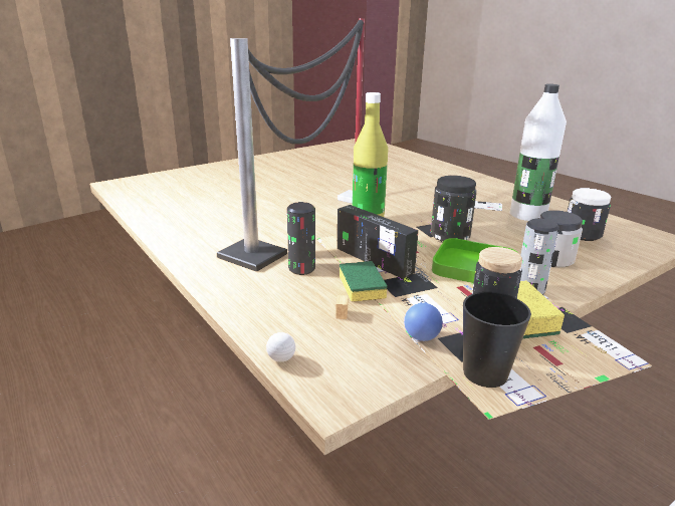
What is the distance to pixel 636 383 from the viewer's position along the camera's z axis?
6.357 ft

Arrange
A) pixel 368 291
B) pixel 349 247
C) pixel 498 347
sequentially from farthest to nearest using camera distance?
pixel 349 247, pixel 368 291, pixel 498 347

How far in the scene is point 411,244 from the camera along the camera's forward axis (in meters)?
0.99

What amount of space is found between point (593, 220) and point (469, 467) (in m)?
0.83

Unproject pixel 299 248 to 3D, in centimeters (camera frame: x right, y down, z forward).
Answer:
(-7.1, -0.9, 99.8)

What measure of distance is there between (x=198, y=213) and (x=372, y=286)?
1.889ft

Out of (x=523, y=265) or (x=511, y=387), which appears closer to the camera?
(x=511, y=387)

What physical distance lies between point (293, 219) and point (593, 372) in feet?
1.79

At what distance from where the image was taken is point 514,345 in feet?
2.31

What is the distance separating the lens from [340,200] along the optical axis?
4.593 ft

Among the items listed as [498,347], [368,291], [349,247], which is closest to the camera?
[498,347]

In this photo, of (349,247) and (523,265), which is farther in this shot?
(349,247)

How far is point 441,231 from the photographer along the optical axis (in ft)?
3.81

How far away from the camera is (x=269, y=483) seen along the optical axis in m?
1.51

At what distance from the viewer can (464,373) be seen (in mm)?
761

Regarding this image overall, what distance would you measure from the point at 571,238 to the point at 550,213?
0.230 ft

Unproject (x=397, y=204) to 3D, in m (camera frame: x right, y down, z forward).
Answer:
(0.155, -0.127, 1.384)

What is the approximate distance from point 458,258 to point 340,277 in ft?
0.84

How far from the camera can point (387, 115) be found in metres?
2.86

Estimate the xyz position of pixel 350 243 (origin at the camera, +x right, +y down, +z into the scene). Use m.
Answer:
(0.026, -0.020, 1.095)

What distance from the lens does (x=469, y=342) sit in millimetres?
721

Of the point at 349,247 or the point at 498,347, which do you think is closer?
the point at 498,347

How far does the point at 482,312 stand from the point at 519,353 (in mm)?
106
